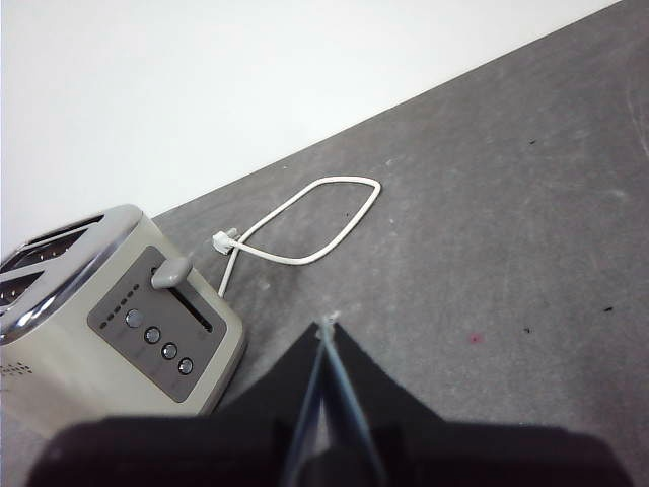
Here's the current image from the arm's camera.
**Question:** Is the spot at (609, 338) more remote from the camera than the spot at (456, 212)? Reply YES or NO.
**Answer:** NO

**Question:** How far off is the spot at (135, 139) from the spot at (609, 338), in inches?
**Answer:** 31.7 in

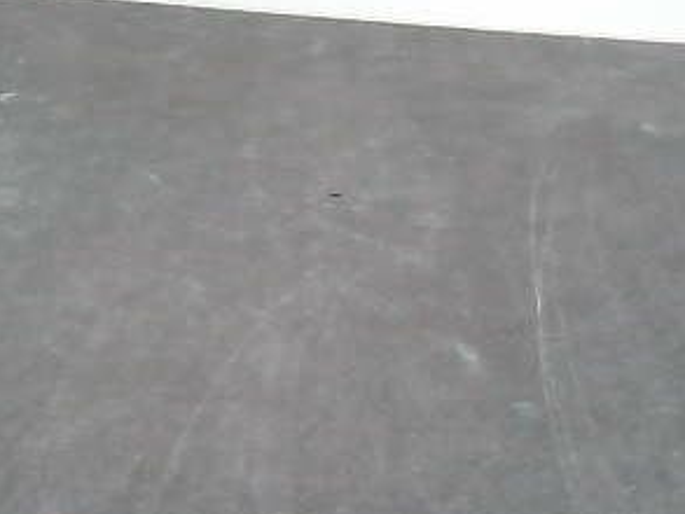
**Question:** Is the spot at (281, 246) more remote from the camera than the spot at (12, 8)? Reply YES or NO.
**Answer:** NO

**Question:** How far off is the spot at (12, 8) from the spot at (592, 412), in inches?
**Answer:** 18.7 in

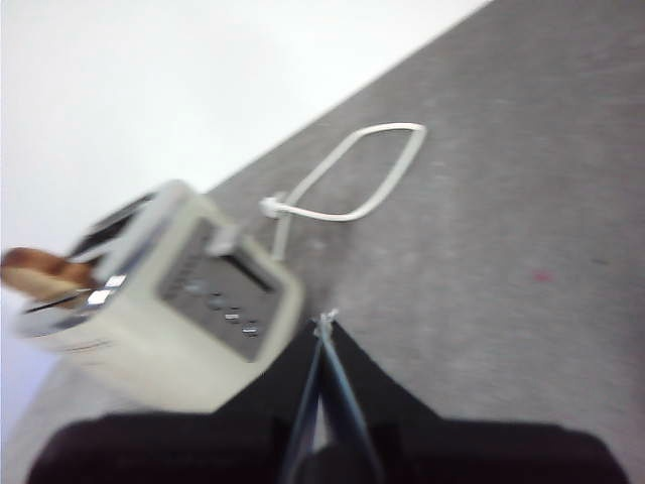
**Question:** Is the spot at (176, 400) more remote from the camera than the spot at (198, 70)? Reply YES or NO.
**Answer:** NO

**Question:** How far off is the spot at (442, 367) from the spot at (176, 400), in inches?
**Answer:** 9.1 in

